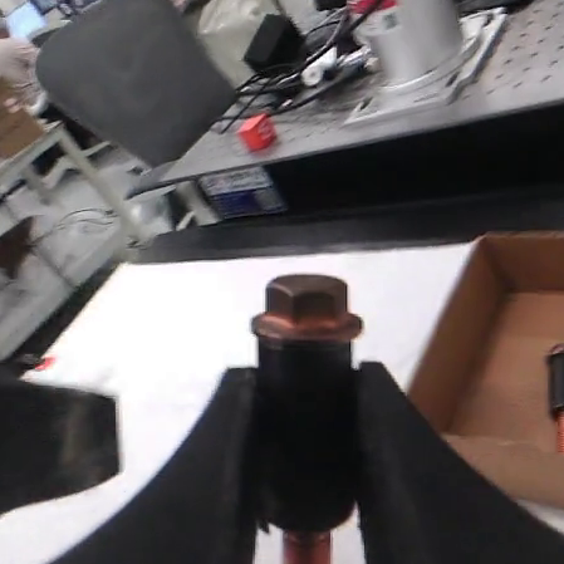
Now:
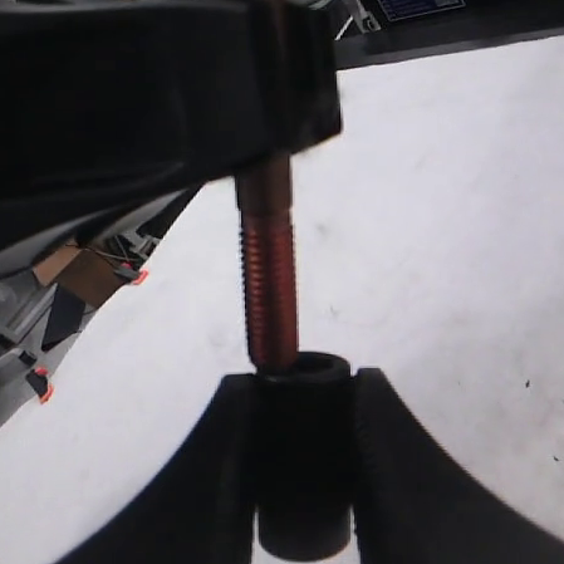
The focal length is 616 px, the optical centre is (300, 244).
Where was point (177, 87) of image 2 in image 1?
moved
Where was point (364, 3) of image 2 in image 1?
[202, 200]
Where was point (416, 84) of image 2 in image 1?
[239, 281]
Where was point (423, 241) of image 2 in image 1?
hidden
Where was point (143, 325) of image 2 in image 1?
out of view
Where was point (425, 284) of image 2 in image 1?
hidden
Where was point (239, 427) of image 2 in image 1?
on the gripper
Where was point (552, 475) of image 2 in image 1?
out of view
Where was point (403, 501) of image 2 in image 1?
on the gripper
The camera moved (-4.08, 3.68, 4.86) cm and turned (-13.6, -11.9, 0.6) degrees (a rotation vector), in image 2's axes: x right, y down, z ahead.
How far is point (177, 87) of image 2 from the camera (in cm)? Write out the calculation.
Match in image 1: it moved, so can't triangulate
Depth ≈ 9.9 cm
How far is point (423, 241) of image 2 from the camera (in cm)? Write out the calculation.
Match in image 1: hidden, so can't triangulate
Depth ≈ 44.3 cm
